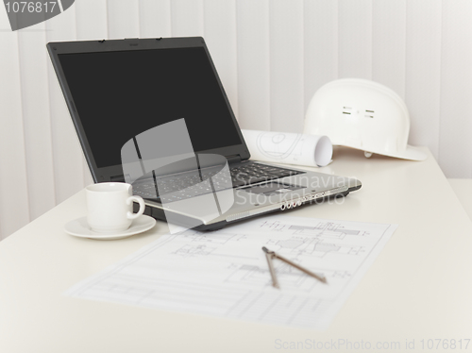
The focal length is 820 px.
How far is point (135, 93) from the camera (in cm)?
144.6
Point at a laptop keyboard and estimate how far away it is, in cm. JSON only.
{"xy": [197, 187], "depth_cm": 128.1}
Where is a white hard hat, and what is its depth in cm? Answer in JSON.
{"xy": [362, 118], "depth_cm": 159.3}
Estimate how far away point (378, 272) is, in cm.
100.4
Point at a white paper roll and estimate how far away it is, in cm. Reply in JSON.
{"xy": [289, 147], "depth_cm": 154.3}
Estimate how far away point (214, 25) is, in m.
1.82
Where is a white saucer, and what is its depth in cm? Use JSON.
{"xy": [89, 233], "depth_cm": 111.5}
